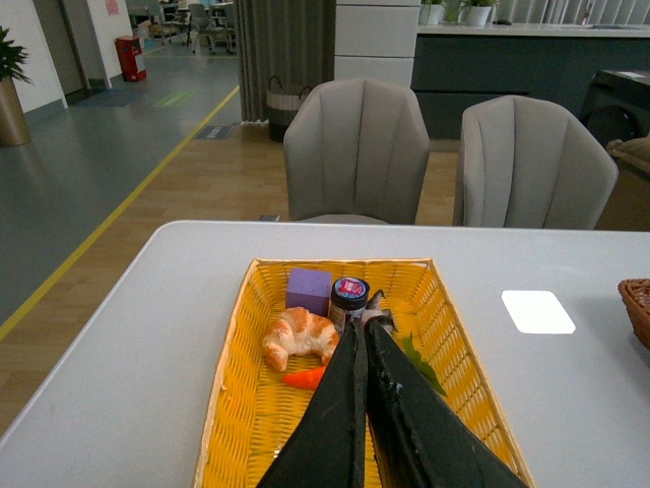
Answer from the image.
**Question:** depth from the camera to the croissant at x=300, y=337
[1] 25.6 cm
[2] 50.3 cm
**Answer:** 2

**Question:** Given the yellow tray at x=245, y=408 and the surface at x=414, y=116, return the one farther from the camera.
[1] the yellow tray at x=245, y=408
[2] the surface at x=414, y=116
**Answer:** 2

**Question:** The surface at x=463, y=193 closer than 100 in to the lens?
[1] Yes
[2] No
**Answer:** 1

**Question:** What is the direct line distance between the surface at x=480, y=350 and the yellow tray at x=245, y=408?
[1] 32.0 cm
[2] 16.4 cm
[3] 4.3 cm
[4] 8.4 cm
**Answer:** 1

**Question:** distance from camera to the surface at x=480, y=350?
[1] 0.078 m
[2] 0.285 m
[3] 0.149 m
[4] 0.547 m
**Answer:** 4

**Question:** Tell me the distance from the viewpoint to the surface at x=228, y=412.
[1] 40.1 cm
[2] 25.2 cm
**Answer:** 1

